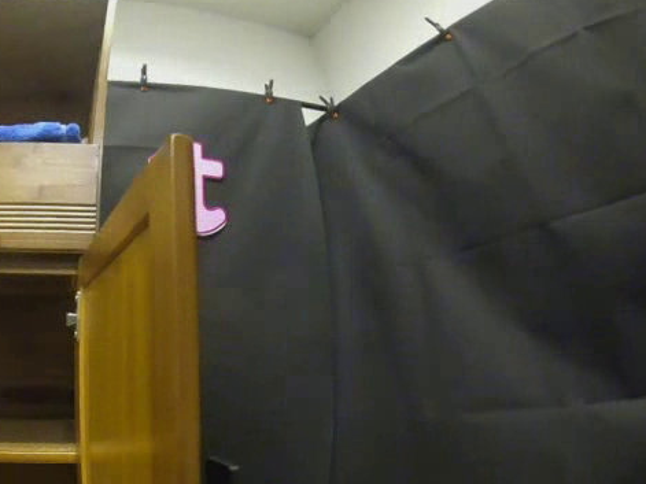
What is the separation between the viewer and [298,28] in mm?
2844

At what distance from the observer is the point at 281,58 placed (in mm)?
2656

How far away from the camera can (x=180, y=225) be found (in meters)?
0.188

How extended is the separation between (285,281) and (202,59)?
1.860m

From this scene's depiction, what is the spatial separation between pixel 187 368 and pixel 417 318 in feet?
2.899

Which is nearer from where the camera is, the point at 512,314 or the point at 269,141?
the point at 512,314

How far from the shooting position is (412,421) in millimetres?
908

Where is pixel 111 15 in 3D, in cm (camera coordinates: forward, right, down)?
(61.5, -30.4, -47.2)

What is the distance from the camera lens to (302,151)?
1.402m

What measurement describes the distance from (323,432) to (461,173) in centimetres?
80.7

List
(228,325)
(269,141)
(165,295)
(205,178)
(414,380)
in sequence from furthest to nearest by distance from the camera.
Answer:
(269,141), (205,178), (228,325), (414,380), (165,295)

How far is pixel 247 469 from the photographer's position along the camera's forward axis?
949 millimetres

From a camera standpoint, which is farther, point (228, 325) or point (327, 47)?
point (327, 47)

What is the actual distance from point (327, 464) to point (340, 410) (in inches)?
6.60

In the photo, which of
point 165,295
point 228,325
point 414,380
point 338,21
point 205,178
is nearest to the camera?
point 165,295

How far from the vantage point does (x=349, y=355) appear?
1.128 metres

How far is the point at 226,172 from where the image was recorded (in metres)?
1.239

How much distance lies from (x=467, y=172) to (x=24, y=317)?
97.4 centimetres

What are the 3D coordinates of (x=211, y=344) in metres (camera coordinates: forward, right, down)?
(1.026, -0.270, 0.288)

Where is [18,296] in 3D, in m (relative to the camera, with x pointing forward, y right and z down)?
(0.596, -0.502, 0.089)

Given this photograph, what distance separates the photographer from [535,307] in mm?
774

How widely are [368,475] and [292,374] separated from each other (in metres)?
0.355
